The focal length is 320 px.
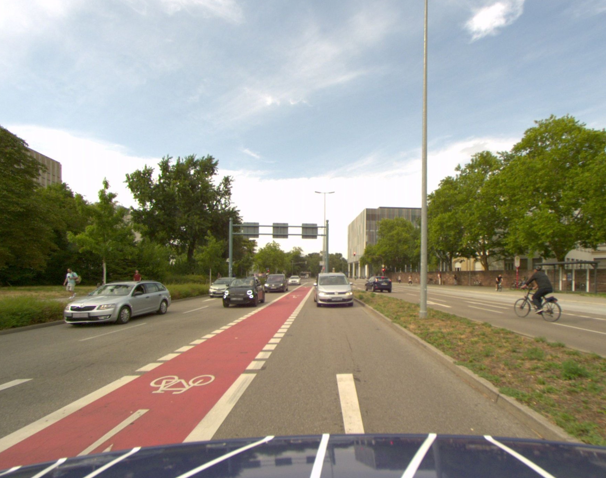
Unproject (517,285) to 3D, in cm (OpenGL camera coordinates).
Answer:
(2242, -482, -3070)

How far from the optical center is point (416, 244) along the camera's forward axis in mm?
49296

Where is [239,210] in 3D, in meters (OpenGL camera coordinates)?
(-8.76, 3.84, -46.61)

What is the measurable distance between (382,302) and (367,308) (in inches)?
102

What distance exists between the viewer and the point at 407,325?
31.0 ft

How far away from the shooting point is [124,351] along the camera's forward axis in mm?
7467

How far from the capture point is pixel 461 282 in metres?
45.5

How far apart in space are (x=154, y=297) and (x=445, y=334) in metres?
11.0

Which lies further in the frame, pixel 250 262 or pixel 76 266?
pixel 250 262

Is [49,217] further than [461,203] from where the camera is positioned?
No

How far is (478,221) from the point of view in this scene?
34.6 metres

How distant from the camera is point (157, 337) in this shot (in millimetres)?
9214

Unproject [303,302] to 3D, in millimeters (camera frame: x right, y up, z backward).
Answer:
(92, -3858, -18664)

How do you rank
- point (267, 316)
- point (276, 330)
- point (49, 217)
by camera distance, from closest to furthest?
point (276, 330) → point (267, 316) → point (49, 217)

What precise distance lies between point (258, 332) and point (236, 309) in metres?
6.91

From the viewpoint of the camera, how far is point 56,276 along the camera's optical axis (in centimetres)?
3362

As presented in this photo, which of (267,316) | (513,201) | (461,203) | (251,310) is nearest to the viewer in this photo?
(267,316)

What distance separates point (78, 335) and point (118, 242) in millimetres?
6129

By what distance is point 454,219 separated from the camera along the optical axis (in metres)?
38.4

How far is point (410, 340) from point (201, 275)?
3864cm

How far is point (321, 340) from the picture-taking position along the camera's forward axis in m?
8.06

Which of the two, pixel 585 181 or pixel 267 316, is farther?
pixel 585 181

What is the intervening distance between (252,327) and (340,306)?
717 centimetres
